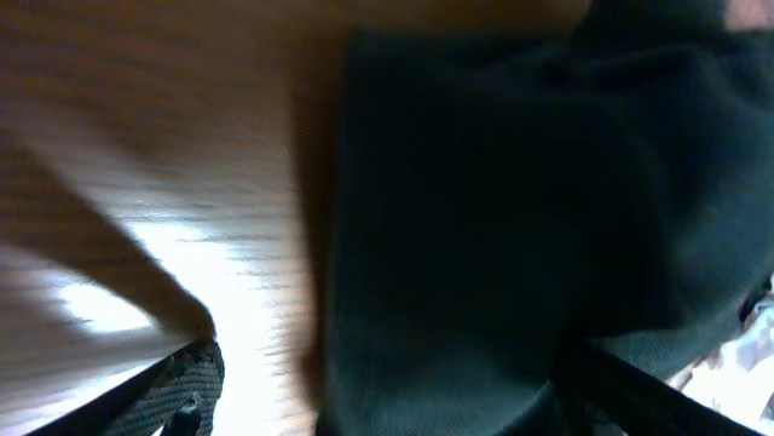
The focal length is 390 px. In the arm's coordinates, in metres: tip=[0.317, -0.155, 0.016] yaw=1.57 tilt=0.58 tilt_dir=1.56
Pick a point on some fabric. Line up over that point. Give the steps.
Fabric: at (554, 213)
Going straight down, the gripper lands at: (370, 338)
Error right in the image: about 0.050 m
Error up in the image: about 0.027 m
Image right, in the arm's axes = (cos(yaw), sin(yaw)) = (cos(1.57), sin(1.57)) = (0.001, 1.000)
Image up, in the arm's axes = (-sin(yaw), cos(yaw)) = (-1.000, 0.001)
Move = error right * image right + error up * image up = 0.050 * (0.001, 1.000) + 0.027 * (-1.000, 0.001) = (-0.027, 0.050) m
New position = tip + move = (0.317, -0.155) + (-0.027, 0.050) = (0.290, -0.105) m
Distance to move = sqrt((-0.027)^2 + 0.050^2) = 0.057 m
Lined up to begin with (within 0.02 m)? 0.057 >= 0.02, so no
